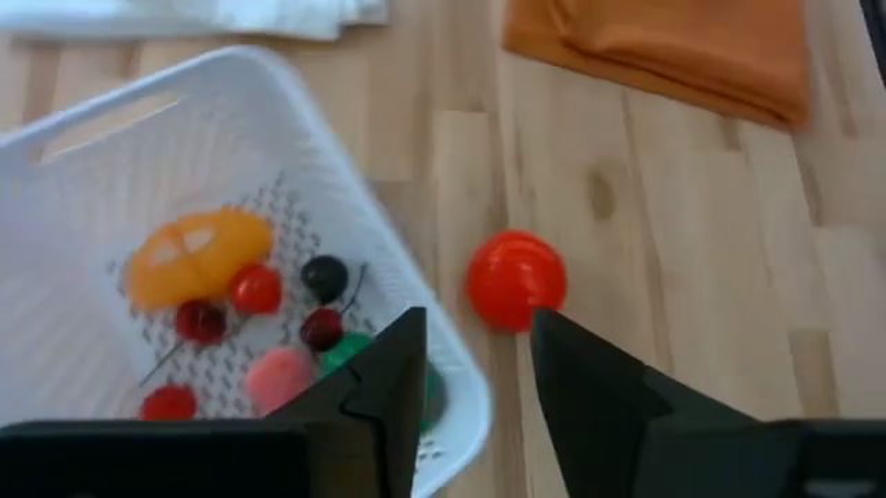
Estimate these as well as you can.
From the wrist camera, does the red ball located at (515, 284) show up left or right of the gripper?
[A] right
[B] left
A
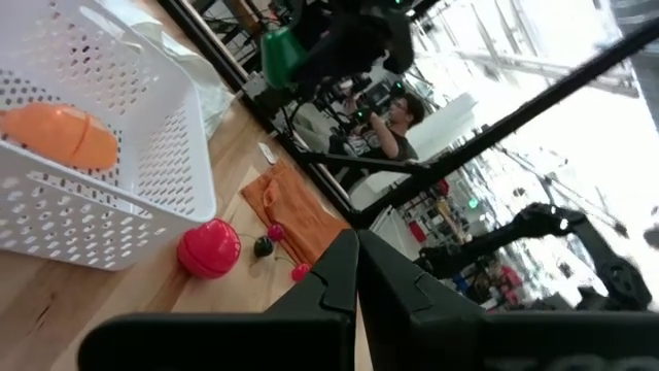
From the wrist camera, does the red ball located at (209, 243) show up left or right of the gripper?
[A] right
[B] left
B
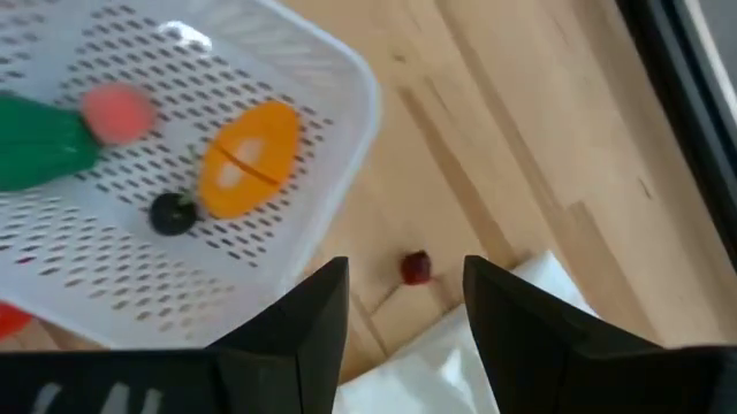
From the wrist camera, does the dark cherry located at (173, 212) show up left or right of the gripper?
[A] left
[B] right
A
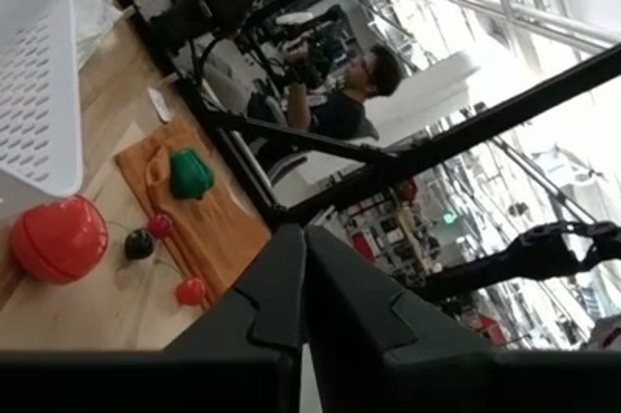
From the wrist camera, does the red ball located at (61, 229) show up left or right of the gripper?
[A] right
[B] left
B
